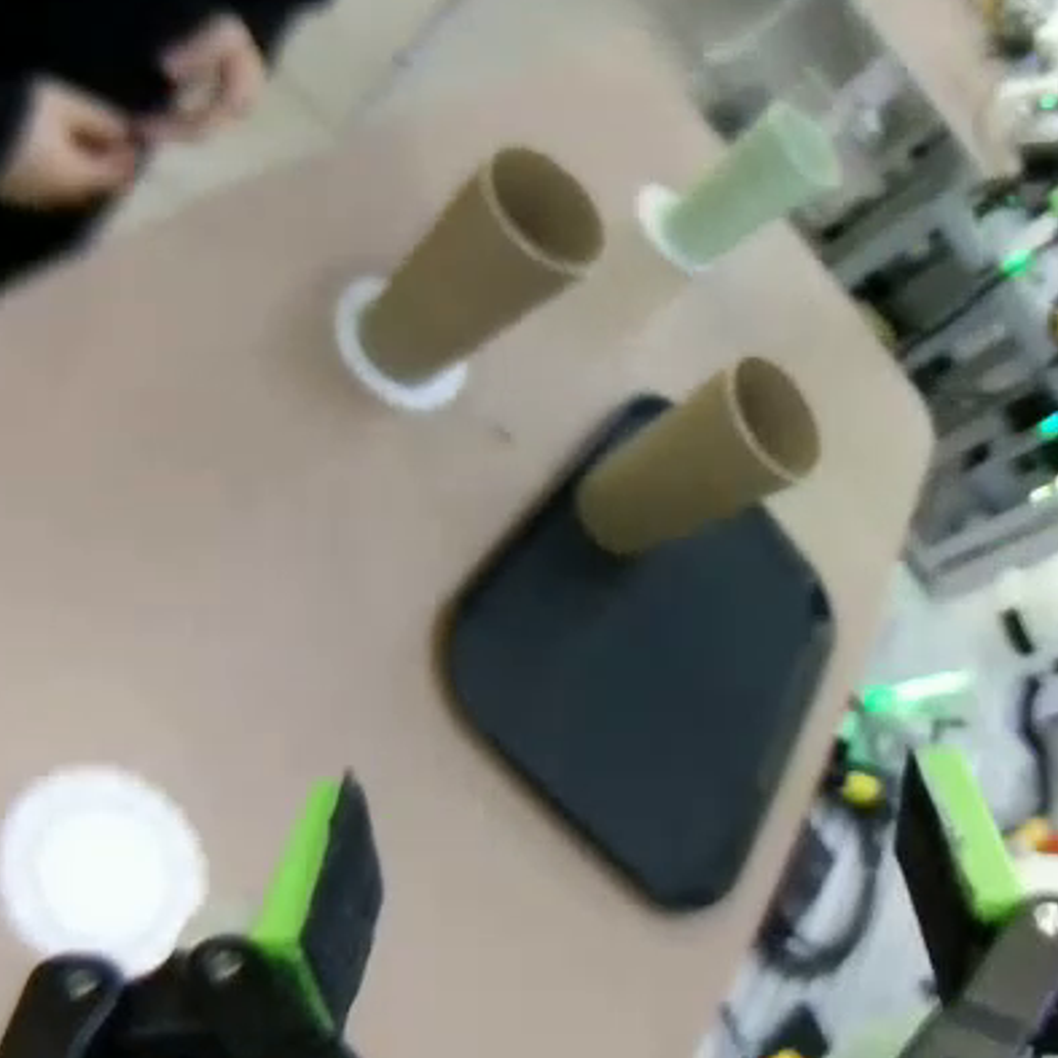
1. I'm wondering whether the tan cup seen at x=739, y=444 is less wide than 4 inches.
Yes.
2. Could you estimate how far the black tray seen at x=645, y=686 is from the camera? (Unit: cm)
63.8 centimetres.
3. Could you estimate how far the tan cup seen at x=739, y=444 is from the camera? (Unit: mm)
554 millimetres.
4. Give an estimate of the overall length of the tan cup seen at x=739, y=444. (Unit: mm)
167 millimetres.
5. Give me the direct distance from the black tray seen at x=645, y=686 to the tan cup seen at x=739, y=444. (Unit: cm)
18.6 centimetres.
